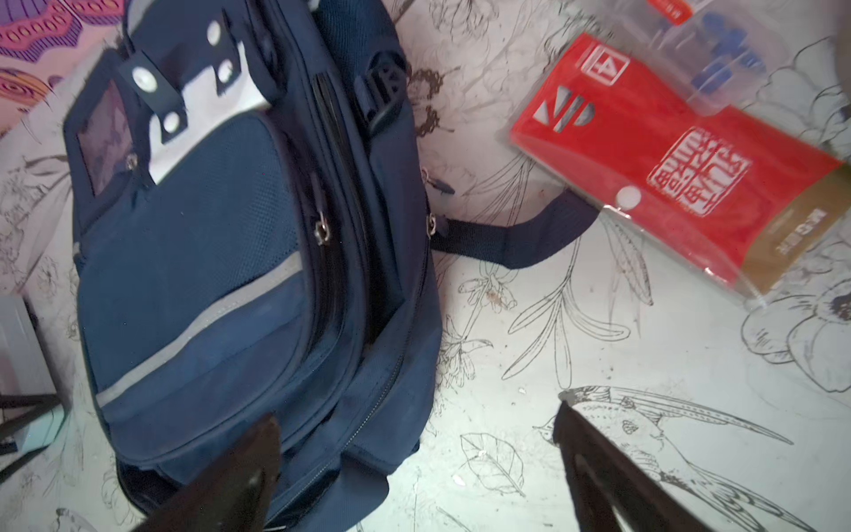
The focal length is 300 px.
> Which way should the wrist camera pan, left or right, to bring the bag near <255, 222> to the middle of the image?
Left.
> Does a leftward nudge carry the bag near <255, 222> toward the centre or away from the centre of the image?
Away from the centre.
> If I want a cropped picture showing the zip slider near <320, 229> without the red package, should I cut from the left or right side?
Right.
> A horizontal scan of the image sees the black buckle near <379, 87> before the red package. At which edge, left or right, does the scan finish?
Right.
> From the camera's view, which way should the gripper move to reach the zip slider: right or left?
Left.
